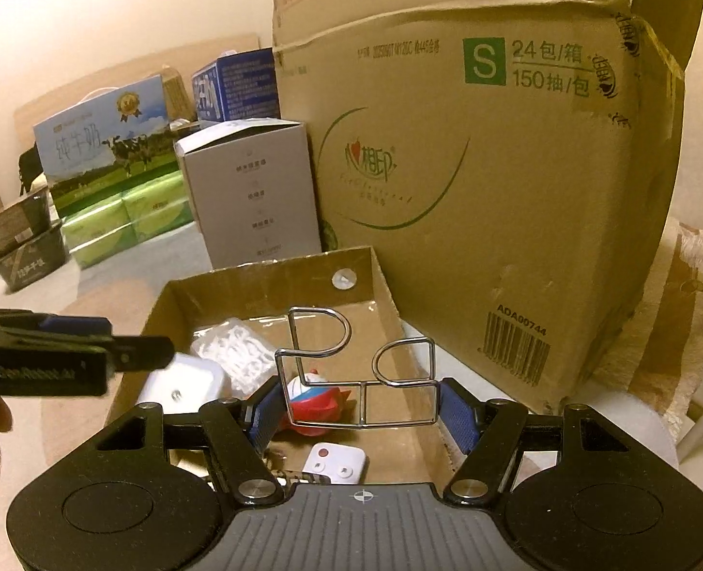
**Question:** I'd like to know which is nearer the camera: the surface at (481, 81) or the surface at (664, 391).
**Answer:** the surface at (481, 81)

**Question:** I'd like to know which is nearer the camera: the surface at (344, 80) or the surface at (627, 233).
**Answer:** the surface at (627, 233)

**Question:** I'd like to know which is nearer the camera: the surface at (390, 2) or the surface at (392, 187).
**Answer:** the surface at (390, 2)

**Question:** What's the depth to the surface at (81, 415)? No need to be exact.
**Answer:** 269 millimeters or so.

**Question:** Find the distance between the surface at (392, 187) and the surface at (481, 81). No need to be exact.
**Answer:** It's about 122 millimeters.

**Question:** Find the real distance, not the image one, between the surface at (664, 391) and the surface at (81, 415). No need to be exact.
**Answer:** ~551 millimeters

